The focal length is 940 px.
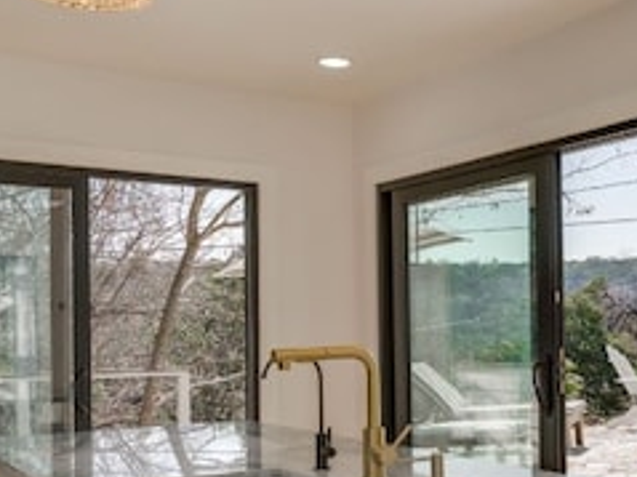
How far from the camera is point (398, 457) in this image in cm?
230

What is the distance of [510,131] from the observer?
389 centimetres

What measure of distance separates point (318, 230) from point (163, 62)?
115 cm

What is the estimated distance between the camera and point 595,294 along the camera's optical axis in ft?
29.1

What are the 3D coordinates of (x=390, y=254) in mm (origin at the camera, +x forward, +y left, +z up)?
(4901, -377, -84)

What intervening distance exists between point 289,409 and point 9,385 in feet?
4.14

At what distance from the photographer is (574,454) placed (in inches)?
277

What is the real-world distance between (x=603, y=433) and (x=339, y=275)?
4520 millimetres

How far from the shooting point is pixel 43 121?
14.6ft

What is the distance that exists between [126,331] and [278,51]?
5.13ft

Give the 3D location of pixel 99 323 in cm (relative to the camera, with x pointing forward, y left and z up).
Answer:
(468, 98, -41)

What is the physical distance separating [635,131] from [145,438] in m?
1.98

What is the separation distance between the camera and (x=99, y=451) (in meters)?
2.72

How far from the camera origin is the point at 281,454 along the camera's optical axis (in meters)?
2.52

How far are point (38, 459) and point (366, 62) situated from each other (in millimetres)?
2344

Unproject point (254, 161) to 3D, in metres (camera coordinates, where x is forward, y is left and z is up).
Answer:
(4.90, 0.29, 0.37)

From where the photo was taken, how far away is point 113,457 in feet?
8.55

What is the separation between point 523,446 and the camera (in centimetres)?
390
